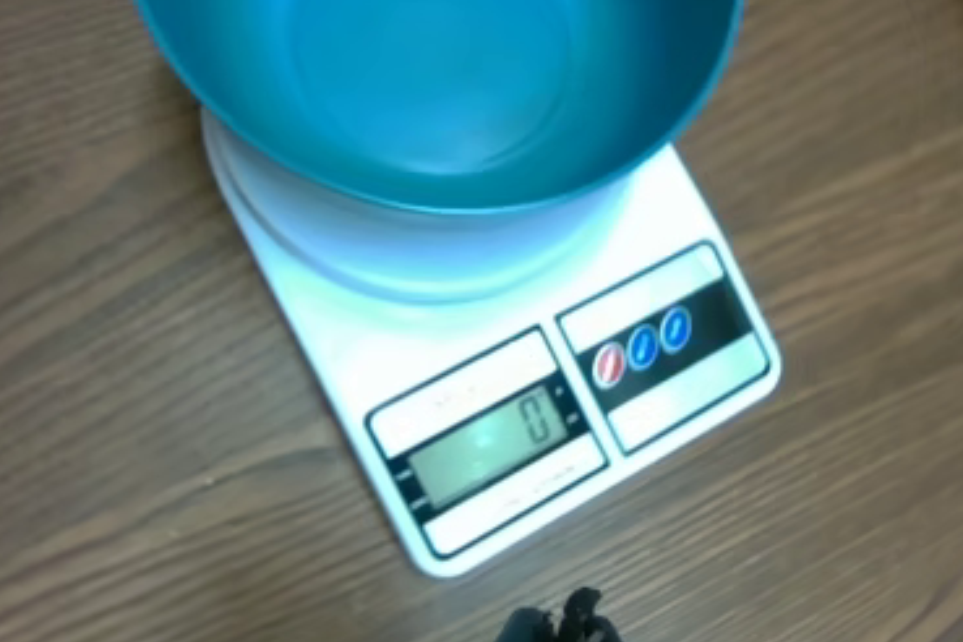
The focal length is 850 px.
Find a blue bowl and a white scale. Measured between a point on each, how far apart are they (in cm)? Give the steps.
Blue bowl: at (452, 37), depth ≈ 28.5 cm
White scale: at (541, 340), depth ≈ 29.2 cm
Offset in the image plane ≈ 10.6 cm
Depth offset = 29.2 - 28.5 = 0.7 cm
Distance = √(offset in the image plane² + depth offset²) = √(10.6² + 0.7²) = 10.6 cm
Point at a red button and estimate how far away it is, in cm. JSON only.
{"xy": [609, 358], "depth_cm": 29.8}
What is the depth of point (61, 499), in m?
0.270
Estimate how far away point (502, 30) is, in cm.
28.9
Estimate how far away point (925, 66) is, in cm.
37.7
